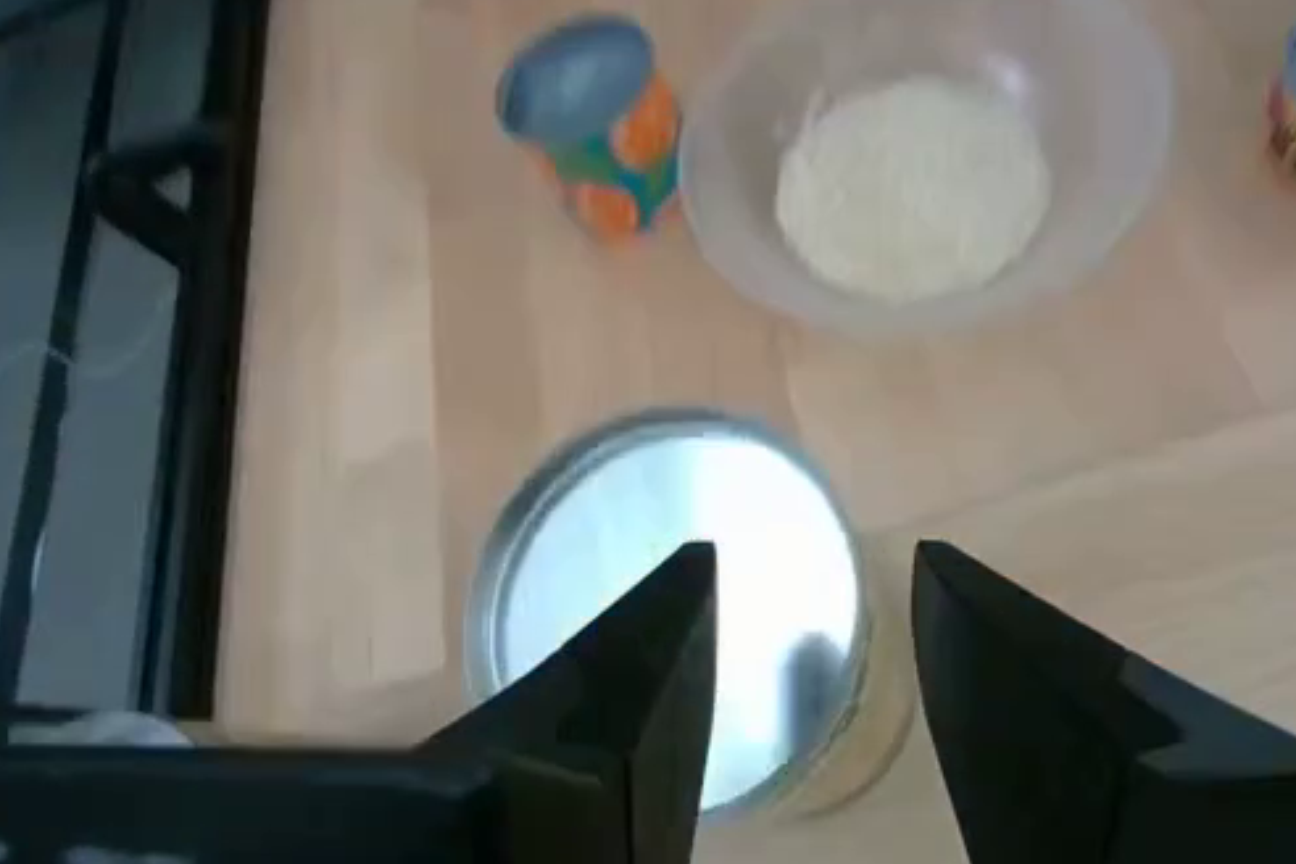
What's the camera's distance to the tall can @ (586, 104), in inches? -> 12.3 inches
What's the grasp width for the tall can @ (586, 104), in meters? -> 0.055 meters
